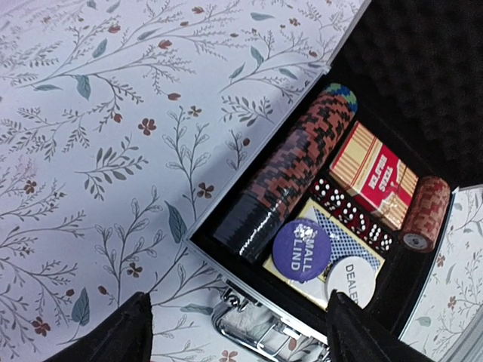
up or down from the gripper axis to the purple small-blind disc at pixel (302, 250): Down.
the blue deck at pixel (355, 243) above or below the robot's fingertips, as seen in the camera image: Above.
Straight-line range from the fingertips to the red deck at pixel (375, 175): 18 cm.
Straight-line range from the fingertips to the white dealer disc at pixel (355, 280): 13 cm.
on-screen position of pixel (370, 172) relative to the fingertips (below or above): Above.
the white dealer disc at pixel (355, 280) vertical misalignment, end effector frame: 6 cm down.
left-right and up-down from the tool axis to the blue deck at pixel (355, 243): 9 cm right, 4 cm down.
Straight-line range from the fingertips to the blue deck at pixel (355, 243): 13 cm.
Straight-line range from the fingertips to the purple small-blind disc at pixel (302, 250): 10 cm.
